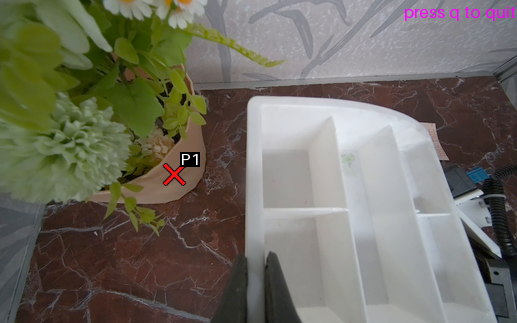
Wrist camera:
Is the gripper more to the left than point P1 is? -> no
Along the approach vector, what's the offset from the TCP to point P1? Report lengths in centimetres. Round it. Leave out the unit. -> 13
